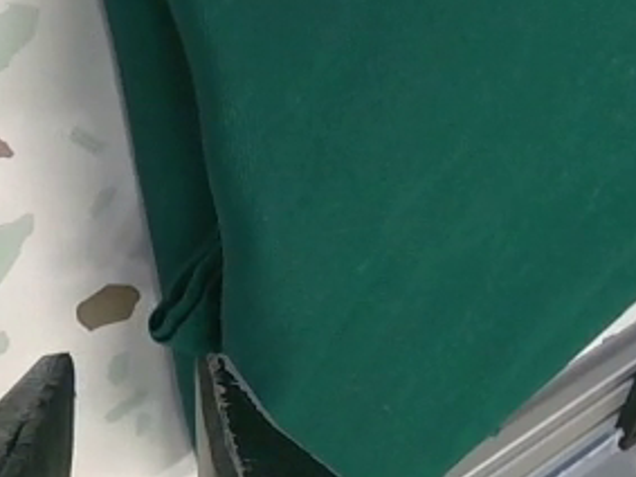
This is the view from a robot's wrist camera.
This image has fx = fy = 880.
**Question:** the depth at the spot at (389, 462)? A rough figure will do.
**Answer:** 27 cm

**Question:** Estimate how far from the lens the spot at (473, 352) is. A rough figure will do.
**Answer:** 27 cm

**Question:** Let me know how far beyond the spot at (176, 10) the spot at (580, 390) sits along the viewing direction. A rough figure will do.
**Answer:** 36 cm

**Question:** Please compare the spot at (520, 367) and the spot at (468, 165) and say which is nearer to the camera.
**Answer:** the spot at (468, 165)

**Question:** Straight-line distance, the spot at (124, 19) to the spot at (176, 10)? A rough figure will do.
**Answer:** 2 cm

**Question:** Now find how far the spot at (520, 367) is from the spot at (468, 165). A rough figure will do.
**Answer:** 10 cm

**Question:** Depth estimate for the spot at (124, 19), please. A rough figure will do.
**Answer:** 18 cm

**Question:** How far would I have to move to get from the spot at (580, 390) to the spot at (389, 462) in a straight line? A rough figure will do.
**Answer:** 28 cm

